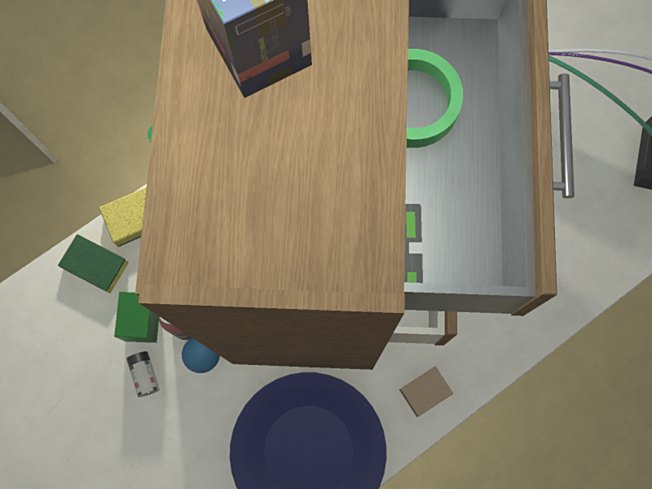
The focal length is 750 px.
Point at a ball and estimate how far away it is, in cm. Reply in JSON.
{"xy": [198, 357], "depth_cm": 108.2}
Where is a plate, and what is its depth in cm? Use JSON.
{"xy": [308, 437], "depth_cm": 110.3}
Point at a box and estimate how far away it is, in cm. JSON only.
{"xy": [426, 391], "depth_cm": 109.3}
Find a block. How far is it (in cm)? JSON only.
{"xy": [134, 320], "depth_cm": 109.1}
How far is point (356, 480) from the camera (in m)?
1.081
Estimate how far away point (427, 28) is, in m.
0.799
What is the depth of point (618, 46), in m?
1.255
